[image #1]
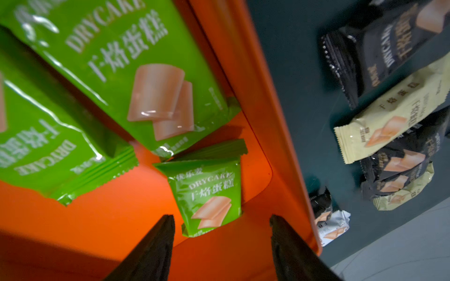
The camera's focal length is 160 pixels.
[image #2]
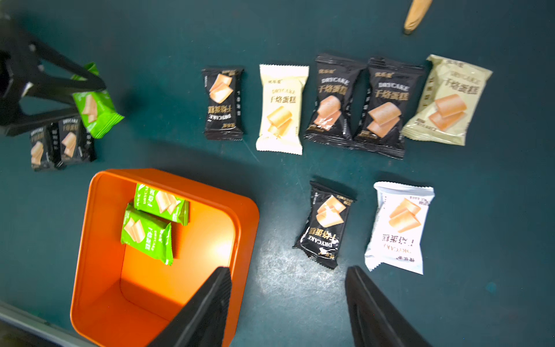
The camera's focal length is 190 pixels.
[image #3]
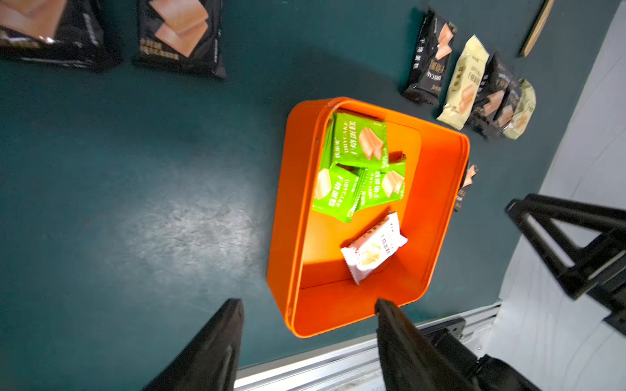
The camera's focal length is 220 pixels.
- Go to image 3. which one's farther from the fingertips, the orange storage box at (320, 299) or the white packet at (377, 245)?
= white packet
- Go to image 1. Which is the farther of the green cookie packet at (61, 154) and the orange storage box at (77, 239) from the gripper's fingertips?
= orange storage box
